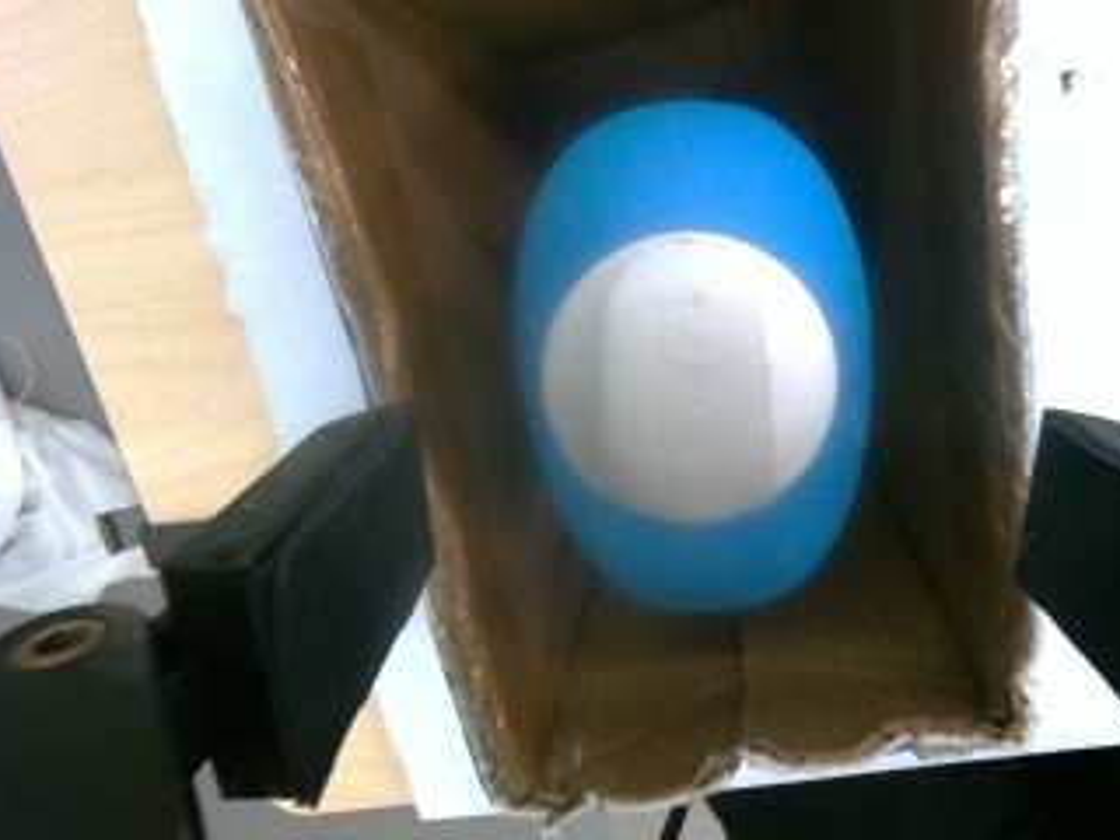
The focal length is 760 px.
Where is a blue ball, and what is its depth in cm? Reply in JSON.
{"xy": [694, 323], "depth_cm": 8.3}
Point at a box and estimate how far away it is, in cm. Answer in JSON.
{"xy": [435, 96], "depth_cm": 15.8}
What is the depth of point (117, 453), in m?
1.050
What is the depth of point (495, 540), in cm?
14.9
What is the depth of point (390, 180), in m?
0.130
